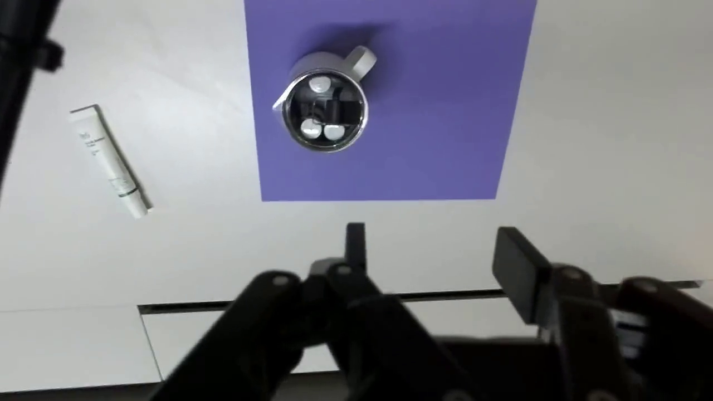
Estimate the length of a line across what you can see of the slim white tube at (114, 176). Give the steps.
True size ≈ 14.2 cm
Edge pixels: (80, 109), (136, 218)
Size in the image = sqrt((136 - 80)^2 + (218 - 109)^2) = 123 px
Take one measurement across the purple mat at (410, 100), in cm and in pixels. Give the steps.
True size ≈ 32.6 cm
Edge pixels: (253, 100), (516, 100)
Size in the image = 516 - 253 = 263 px
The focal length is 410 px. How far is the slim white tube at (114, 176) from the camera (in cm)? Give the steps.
Depth = focal length * true size / size in the image = 410 * 14.2 / 123 = 47.3 cm
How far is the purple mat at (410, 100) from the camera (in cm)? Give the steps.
Depth = focal length * true size / size in the image = 410 * 32.6 / 263 = 50.8 cm
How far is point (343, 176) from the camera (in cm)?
54.5
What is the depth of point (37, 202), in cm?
51.9
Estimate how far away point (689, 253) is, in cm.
67.5
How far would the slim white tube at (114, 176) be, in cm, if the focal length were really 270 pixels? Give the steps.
Depth = focal length * true size / size in the image = 270 * 14.2 / 123 = 31.2 cm
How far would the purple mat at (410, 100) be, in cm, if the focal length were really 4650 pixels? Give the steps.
Depth = focal length * true size / size in the image = 4650 * 32.6 / 263 = 576.4 cm
